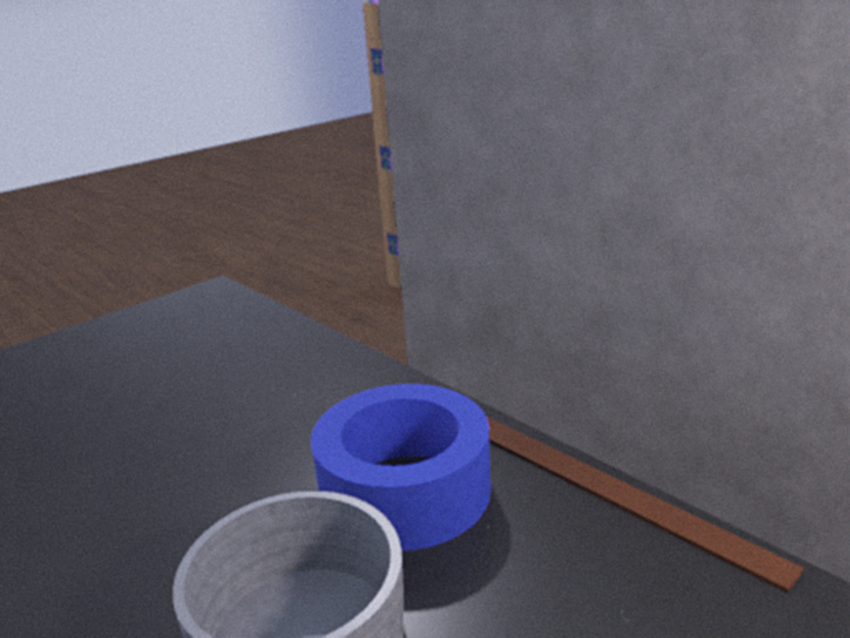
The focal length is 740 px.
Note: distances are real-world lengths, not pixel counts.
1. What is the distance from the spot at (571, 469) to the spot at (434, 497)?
11.5 cm
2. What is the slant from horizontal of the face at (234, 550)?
88°
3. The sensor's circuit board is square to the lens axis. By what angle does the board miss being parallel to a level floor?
64°
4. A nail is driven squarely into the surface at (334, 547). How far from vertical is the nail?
86°
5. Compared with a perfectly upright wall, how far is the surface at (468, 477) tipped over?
0°
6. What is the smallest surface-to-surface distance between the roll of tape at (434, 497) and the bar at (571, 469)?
2.0 cm
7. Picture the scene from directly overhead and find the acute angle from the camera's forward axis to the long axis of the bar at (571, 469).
43°
